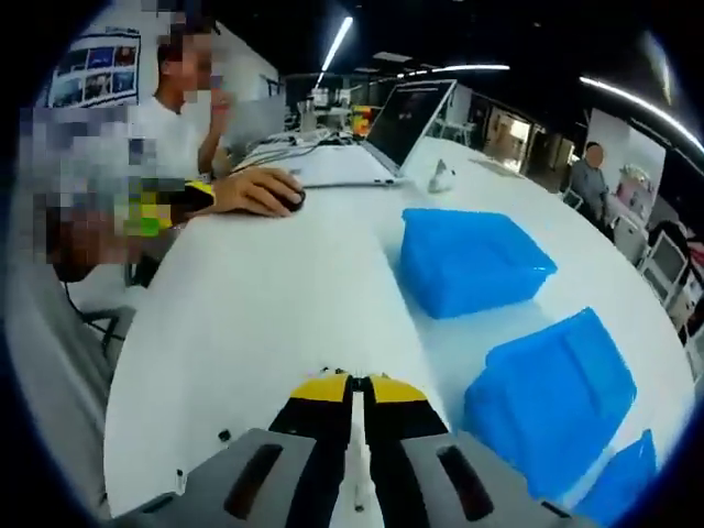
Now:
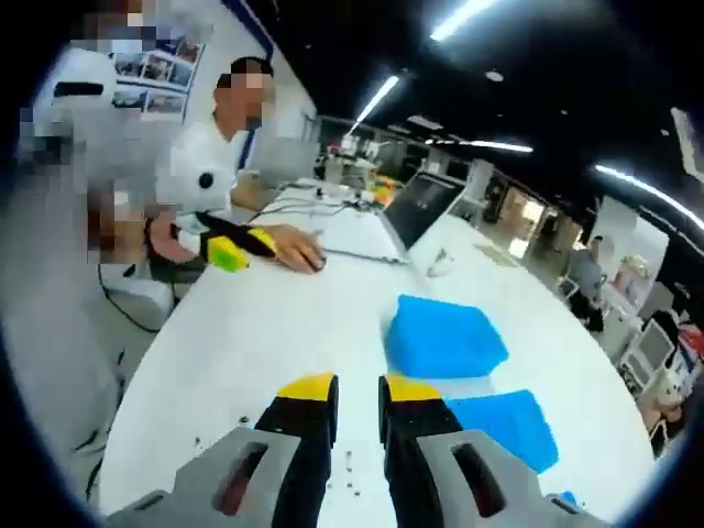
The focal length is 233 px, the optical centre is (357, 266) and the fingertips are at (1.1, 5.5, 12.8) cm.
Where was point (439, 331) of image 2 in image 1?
[463, 246]
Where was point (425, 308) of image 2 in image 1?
[438, 220]
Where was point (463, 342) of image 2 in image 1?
[494, 258]
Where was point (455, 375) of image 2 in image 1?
[494, 303]
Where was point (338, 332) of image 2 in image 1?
[334, 273]
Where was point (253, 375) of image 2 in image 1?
[250, 347]
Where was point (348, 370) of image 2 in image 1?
[356, 319]
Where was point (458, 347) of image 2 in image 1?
[492, 262]
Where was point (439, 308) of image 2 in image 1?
[454, 218]
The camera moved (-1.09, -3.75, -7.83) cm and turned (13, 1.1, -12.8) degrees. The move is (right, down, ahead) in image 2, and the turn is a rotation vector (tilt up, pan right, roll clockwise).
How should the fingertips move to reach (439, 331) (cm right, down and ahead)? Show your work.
In image 1: (463, 246)
Lens distortion: small
Corrected for the turn = (463, 246) rotated by (-13, -1.1, 12.8) degrees = (455, 323)
Parallax in x = 455 - 439 = 16 px
Pixels from centre = 455 - 357 = 98 px
Depth = (focal length * move right - pixels from centre * move ahead) / parallax = (233 * (-1.09) - 98 * (-7.83)) / 16 = (-253.97 - (-767.34)) / 16 = 513.37 / 16 = 32.1 cm
Right of the camera ~ 12.1 cm
Down from the camera ~ 9.7 cm
Offset = (right, down, depth) - fingertips = (12.1, 9.7, 32.1) - (1.1, 5.5, 12.8) = (11.0, 4.2, 19.3) cm
Would the fingertips close on that exact spot? no
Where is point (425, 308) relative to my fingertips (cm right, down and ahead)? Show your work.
In image 1: (438, 220)
Lens distortion: too large to triangulate
Depth by eye ~ 34.7 cm
Right of the camera ~ 10.5 cm
Down from the camera ~ 6.6 cm
Offset = (right, down, depth) - fingertips = (10.5, 6.6, 34.7) - (1.1, 5.5, 12.8) = (9.4, 1.1, 21.9) cm
Would the fingertips close on that exact spot? no
